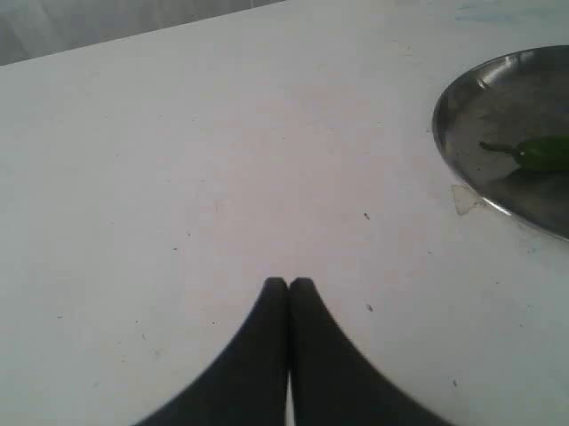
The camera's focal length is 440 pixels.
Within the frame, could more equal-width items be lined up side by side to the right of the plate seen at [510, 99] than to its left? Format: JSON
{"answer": "no"}
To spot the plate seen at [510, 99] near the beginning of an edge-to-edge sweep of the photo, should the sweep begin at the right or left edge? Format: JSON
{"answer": "right"}
